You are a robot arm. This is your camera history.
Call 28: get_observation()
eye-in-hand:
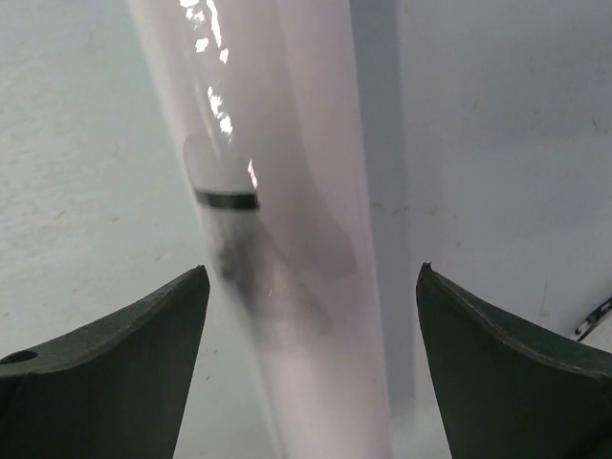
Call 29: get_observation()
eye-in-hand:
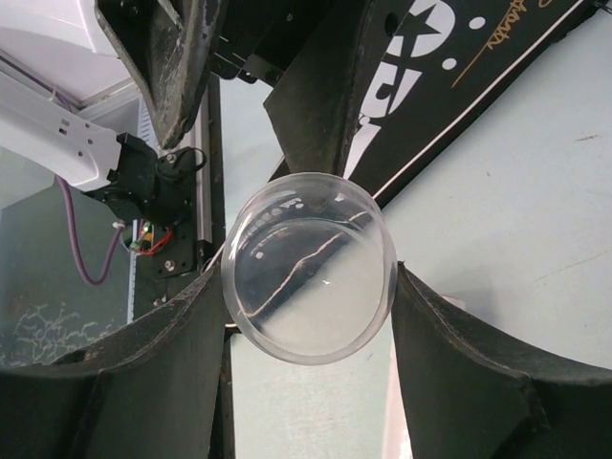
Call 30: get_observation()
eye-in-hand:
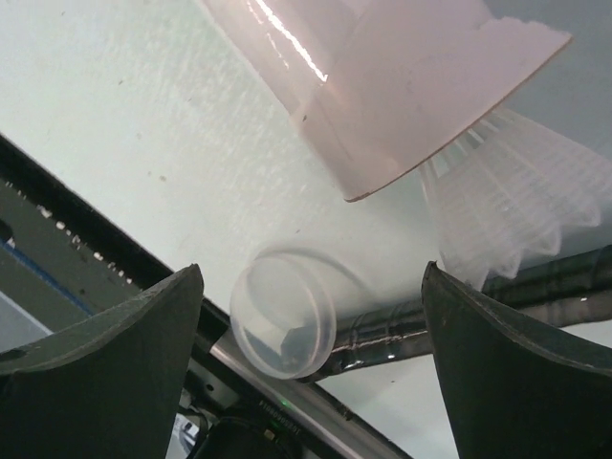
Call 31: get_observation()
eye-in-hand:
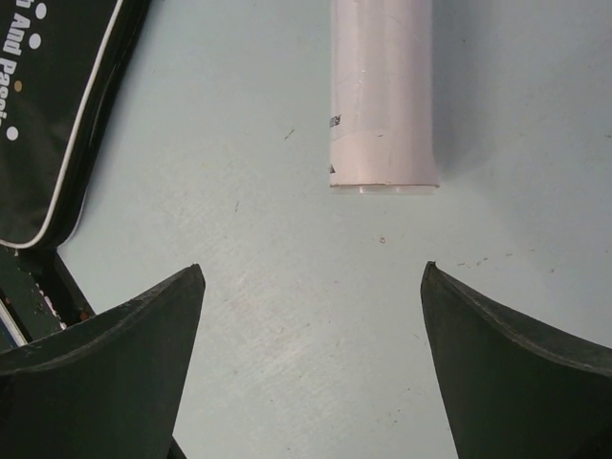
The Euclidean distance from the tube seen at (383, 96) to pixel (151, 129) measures 8.0 inches.
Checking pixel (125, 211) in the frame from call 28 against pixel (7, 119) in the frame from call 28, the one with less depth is pixel (7, 119) in the frame from call 28.
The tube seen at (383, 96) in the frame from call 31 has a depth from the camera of 9.1 inches.
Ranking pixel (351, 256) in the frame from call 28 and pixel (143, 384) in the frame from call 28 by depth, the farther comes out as pixel (351, 256) in the frame from call 28.
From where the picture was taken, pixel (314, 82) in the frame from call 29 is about 6.6 inches away.
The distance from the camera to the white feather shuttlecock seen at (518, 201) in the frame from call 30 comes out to 6.3 inches.
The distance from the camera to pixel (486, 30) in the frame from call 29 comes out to 18.8 inches.
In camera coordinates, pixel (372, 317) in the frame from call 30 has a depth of 7.9 inches.
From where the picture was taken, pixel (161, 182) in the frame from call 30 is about 9.0 inches away.
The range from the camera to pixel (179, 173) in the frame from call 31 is 13.3 inches.
